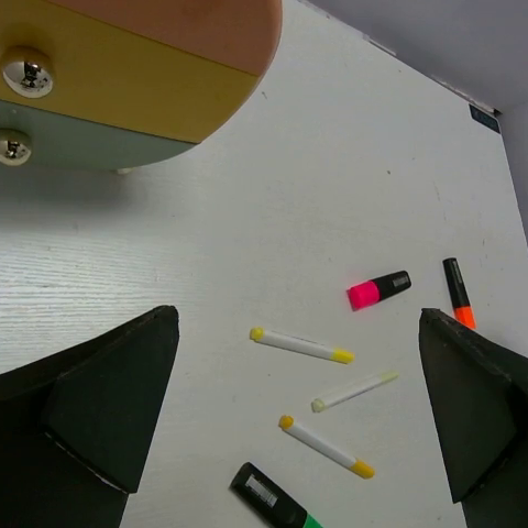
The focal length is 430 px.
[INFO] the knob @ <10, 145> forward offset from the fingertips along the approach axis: 134 millimeters
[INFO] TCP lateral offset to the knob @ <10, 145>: 175 millimeters left
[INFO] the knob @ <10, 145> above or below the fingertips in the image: above
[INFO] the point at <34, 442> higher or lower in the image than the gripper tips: lower
